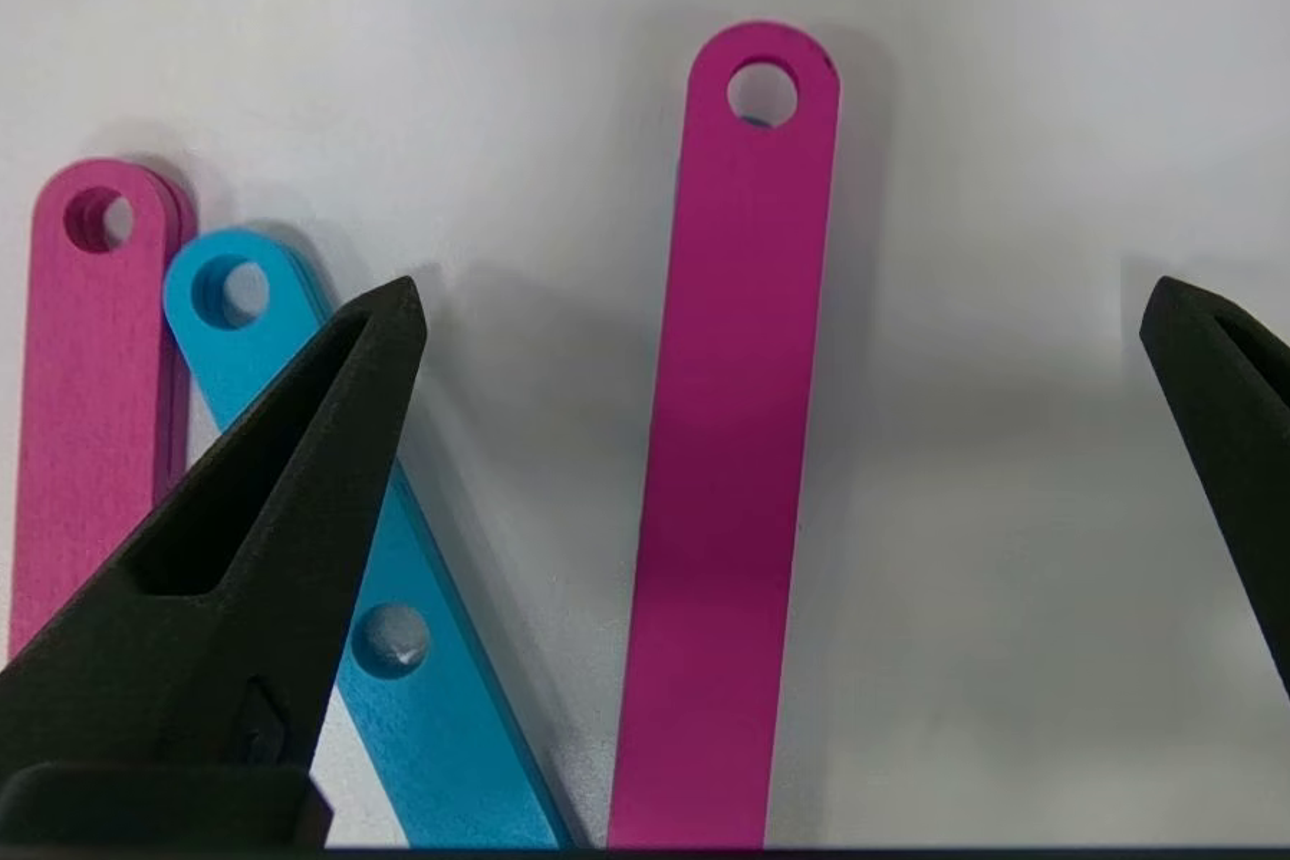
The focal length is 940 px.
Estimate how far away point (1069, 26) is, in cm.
13.6
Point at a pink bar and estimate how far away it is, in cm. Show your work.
Location: (729, 424)
Edge pixels: (651, 430), (803, 446)
Apparent size = √((803 - 651)² + (446 - 430)²) = 153 px
True size ≈ 1.9 cm
Distance = focal length × true size / apparent size = 940 × 1.9 / 153 = 11.7 cm
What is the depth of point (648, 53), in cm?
13.4
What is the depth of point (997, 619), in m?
0.131
